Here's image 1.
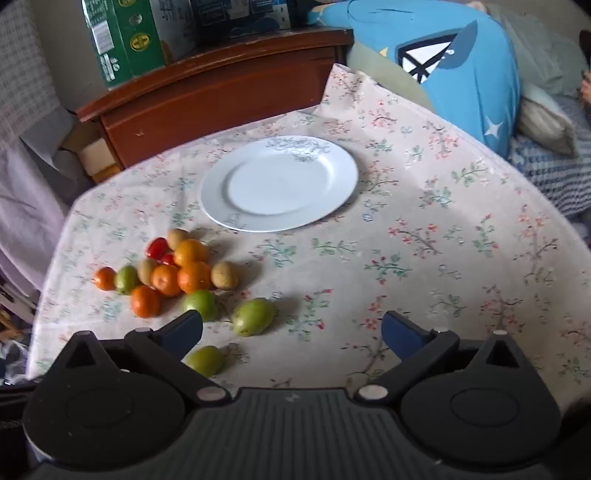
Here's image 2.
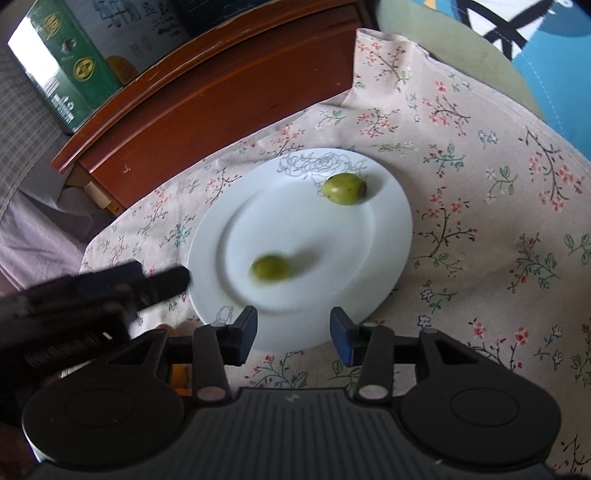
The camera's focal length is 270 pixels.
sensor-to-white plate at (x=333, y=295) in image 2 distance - 19.1 centimetres.
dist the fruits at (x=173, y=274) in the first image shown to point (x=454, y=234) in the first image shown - 29.0 centimetres.
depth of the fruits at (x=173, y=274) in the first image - 24.9 centimetres.
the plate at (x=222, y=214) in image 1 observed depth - 30.8 centimetres.
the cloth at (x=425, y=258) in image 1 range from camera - 24.4 centimetres.
